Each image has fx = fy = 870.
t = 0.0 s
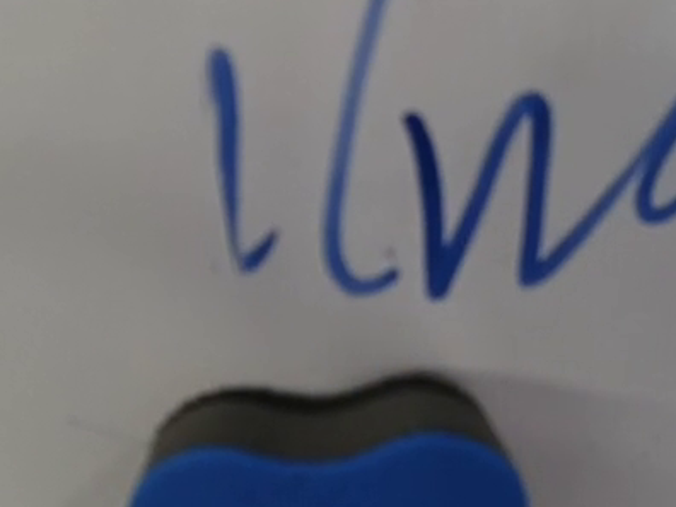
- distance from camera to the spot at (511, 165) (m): 0.09
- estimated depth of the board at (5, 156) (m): 0.08
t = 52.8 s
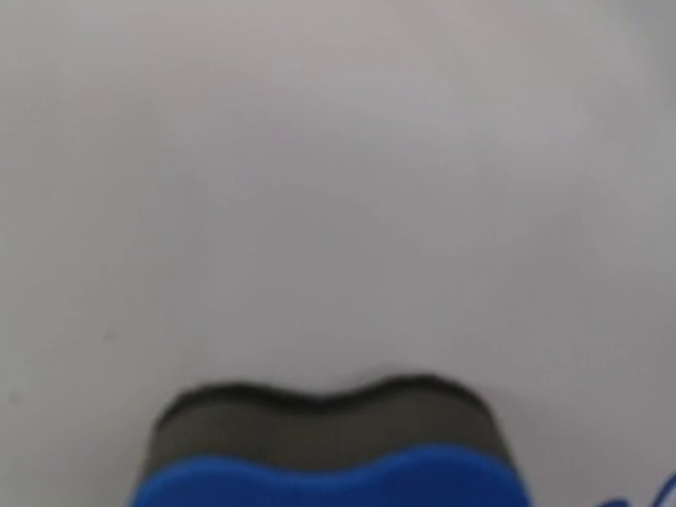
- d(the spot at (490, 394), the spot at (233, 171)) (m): 0.04
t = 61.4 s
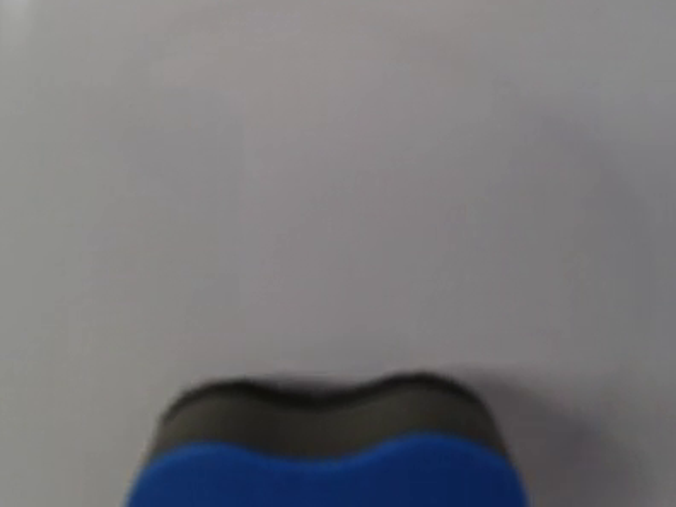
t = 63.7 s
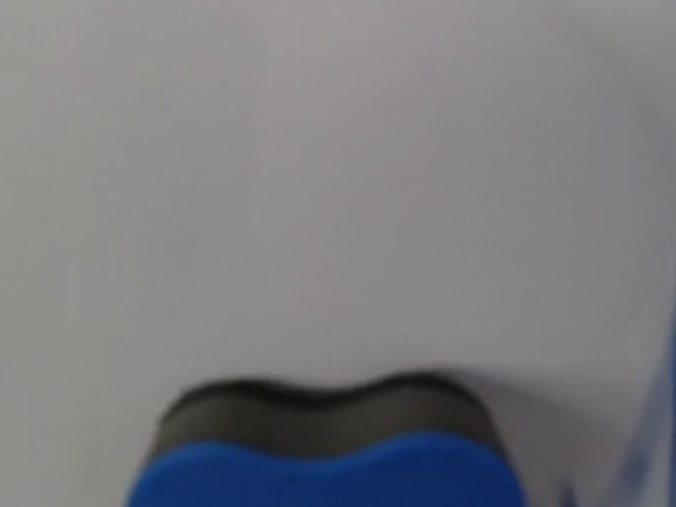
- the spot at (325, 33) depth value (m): 0.09
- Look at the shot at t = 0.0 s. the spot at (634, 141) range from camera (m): 0.09
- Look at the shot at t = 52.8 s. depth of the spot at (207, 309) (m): 0.09
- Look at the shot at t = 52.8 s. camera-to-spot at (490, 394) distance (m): 0.10
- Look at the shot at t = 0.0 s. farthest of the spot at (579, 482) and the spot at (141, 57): spot at (579, 482)
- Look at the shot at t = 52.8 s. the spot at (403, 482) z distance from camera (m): 0.08
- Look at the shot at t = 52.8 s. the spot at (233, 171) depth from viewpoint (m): 0.09
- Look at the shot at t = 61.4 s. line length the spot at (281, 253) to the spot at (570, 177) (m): 0.04
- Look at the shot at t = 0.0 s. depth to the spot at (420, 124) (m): 0.09
